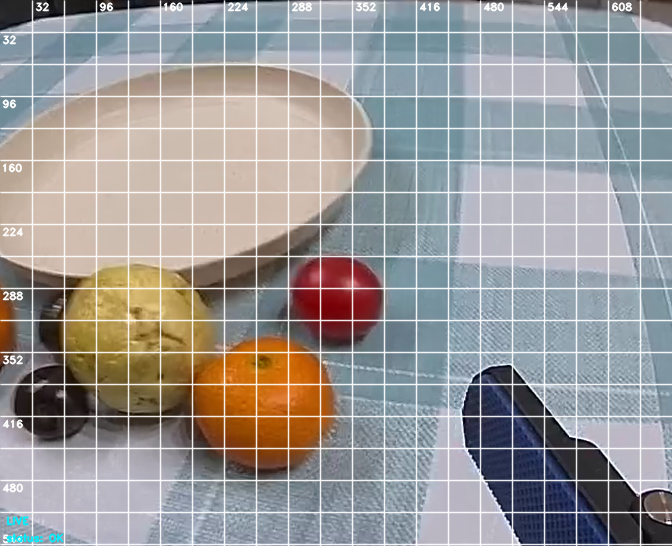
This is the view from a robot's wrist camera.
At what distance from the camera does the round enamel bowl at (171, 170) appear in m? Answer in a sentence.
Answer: The z-distance from the camera to the round enamel bowl at (171, 170) is 0.311 metres.
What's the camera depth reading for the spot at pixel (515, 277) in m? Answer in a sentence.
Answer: The z-distance from the camera to the spot at pixel (515, 277) is 0.244 metres.
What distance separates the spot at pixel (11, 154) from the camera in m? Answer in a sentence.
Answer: The depth at the spot at pixel (11, 154) is 0.303 metres.
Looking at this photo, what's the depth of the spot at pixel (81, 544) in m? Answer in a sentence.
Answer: The spot at pixel (81, 544) is at a depth of 0.162 metres.
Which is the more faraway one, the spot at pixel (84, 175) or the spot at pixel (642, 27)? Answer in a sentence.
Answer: Given the spot at pixel (84, 175) and the spot at pixel (642, 27), the farther one from the lens is the spot at pixel (642, 27).
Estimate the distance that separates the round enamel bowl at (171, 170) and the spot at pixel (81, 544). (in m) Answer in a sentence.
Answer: Measured in 3D, the distance from the round enamel bowl at (171, 170) to the spot at pixel (81, 544) is 0.201 metres.
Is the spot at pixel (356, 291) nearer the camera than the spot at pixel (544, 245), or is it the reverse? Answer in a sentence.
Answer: Of the spot at pixel (356, 291) and the spot at pixel (544, 245), the one in front from the camera's view is the spot at pixel (356, 291).
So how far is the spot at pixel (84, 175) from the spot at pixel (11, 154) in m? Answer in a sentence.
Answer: The Euclidean distance from the spot at pixel (84, 175) to the spot at pixel (11, 154) measures 0.043 metres.
